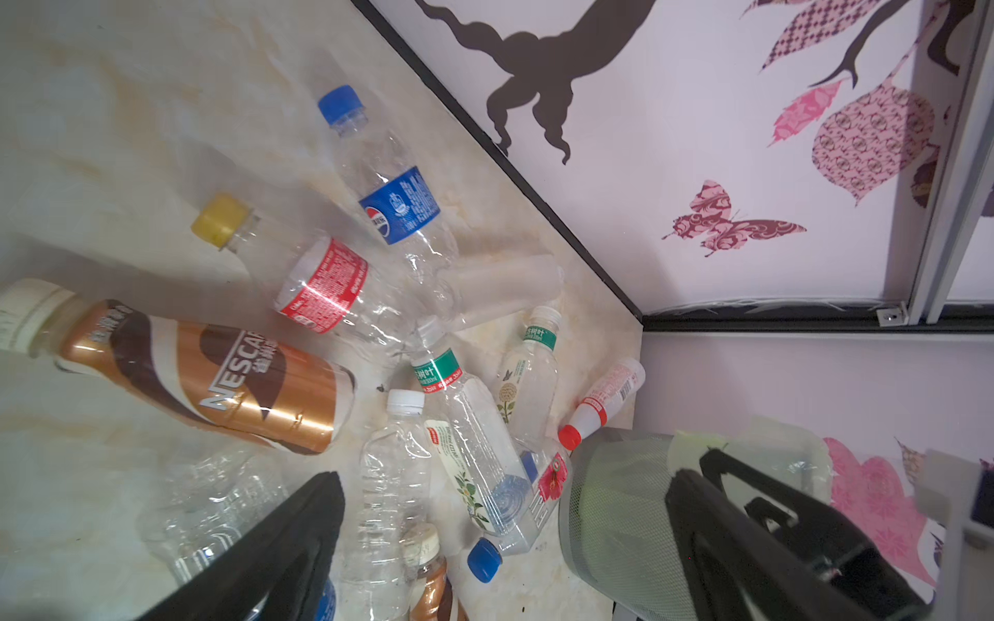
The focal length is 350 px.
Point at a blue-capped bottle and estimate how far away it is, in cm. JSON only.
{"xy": [374, 160], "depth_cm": 27.4}
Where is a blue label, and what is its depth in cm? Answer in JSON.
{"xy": [402, 208], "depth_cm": 28.1}
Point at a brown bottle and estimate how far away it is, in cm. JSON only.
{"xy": [243, 386], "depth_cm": 19.6}
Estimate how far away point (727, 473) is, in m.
0.230
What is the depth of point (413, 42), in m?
0.379
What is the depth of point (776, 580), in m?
0.060
